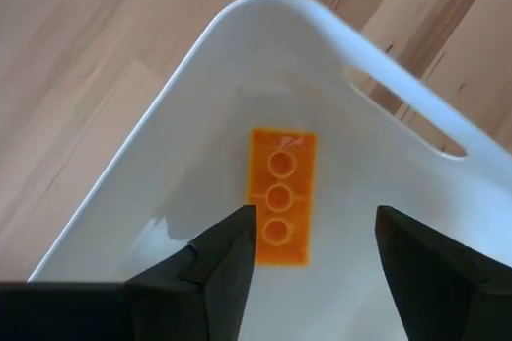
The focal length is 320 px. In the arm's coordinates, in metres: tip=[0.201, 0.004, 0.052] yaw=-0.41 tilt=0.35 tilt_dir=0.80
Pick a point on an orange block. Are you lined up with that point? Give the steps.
Orange block: pixel (282, 158)
Spot straight below the gripper: (303, 205)
Error right in the picture ≈ -0.010 m
Error up in the picture ≈ 0.023 m
Picture right, in the arm's axes = (cos(yaw), sin(yaw)) = (cos(-0.41), sin(-0.41)) = (0.917, -0.399)
Picture up, in the arm's axes = (-sin(yaw), cos(yaw)) = (0.399, 0.917)
Move = error right × picture right + error up × picture up = -0.010 × (0.917, -0.399) + 0.023 × (0.399, 0.917) = (0.000, 0.025) m
New position = tip + move = (0.201, 0.004) + (0.000, 0.025) = (0.201, 0.029) m
Length of the move = √(0.000² + 0.025²) = 0.025 m
Lined up (within 0.02 m)? 0.025 ≥ 0.02, so no
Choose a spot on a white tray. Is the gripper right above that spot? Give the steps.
White tray: pixel (257, 78)
Spot straight below the gripper: (303, 205)
Error right in the picture ≈ -0.021 m
Error up in the picture ≈ 0.066 m
Picture right, in the arm's axes = (cos(yaw), sin(yaw)) = (cos(-0.41), sin(-0.41)) = (0.917, -0.399)
Picture up, in the arm's axes = (-sin(yaw), cos(yaw)) = (0.399, 0.917)
Move = error right × picture right + error up × picture up = -0.021 × (0.917, -0.399) + 0.066 × (0.399, 0.917) = (0.007, 0.069) m
New position = tip + move = (0.201, 0.004) + (0.007, 0.069) = (0.208, 0.073) m
Length of the move = √(0.007² + 0.069²) = 0.069 m
Lined up (within 0.02 m)? 0.069 ≥ 0.02, so no
